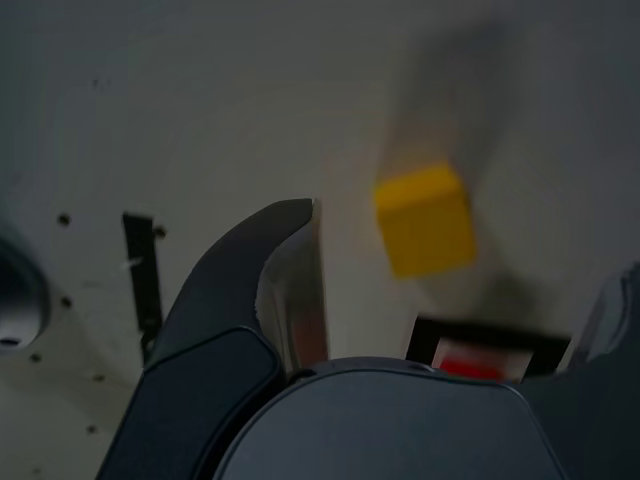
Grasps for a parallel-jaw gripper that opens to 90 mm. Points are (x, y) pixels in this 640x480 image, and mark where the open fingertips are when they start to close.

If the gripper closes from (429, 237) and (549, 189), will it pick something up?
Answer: No

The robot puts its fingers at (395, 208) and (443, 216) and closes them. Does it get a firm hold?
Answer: No

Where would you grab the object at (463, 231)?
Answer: [[363, 229], [481, 197]]

